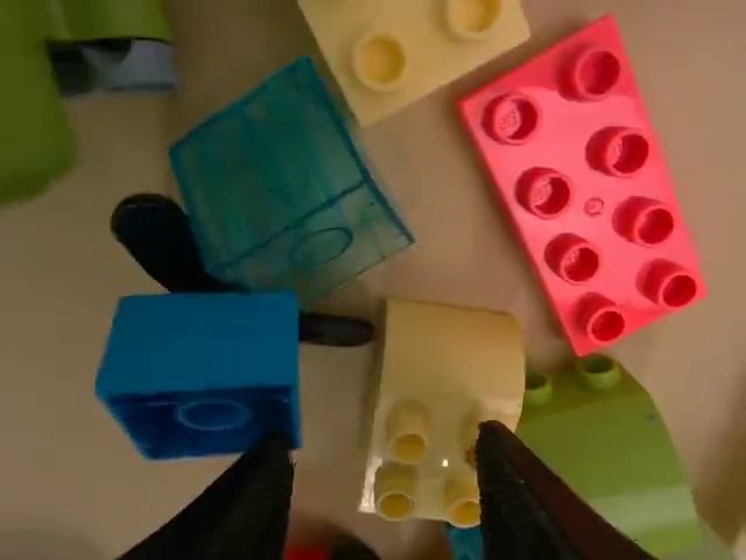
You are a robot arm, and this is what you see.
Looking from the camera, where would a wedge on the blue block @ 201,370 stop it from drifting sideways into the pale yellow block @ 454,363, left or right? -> right
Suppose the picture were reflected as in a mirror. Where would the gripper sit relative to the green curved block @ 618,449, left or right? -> right
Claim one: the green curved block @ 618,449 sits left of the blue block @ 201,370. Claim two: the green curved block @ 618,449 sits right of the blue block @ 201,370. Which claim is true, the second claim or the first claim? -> the second claim
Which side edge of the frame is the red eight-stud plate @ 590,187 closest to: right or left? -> right
